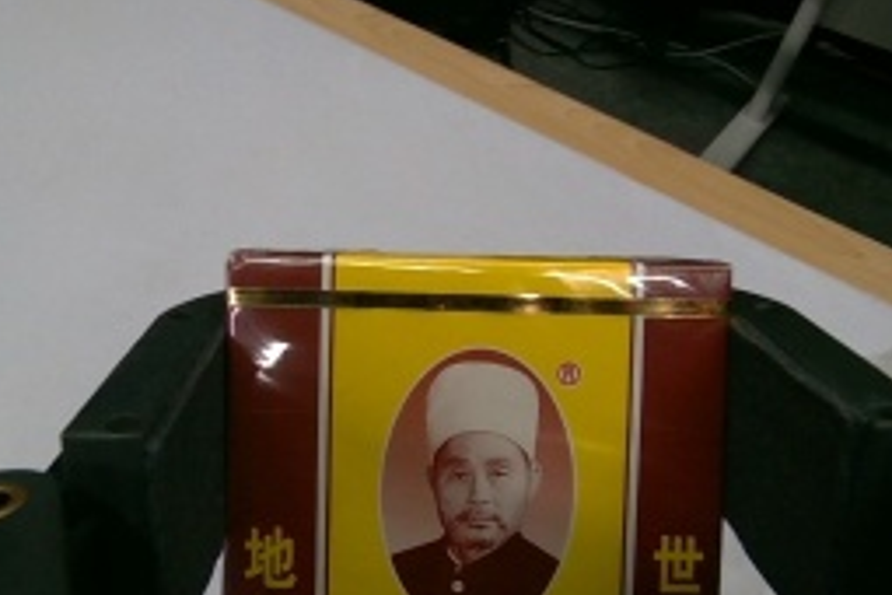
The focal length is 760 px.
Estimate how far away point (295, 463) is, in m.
0.08
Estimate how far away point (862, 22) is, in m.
1.45
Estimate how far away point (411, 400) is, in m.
0.08
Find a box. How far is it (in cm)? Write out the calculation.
Pixel: (473, 418)
Edges: (228, 477), (718, 486)
Span in the image = sqrt((718 - 228)^2 + (486 - 477)^2) = 490 px
True span: about 5.0 cm
Distance = focal length * true span / span in the image = 760 * 5.0 / 490 = 7.8 cm
